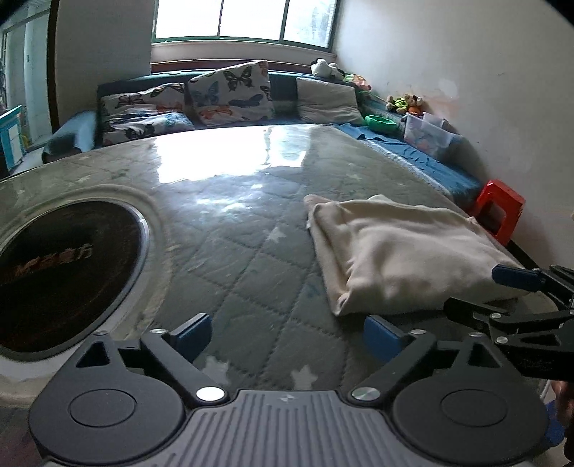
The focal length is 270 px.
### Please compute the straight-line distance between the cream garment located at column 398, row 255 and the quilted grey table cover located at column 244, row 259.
14.2 centimetres

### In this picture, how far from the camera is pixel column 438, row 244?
25.7 centimetres

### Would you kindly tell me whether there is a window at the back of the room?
Yes, there is a window at the back of the room.

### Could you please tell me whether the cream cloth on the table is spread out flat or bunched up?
The cream cloth is loosely folded and bunched up.

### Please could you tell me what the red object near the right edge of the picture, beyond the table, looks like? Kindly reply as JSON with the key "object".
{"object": "red plastic stool"}

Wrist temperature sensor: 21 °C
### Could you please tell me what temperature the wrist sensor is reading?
The wrist temperature sensor is reading 21 °C.

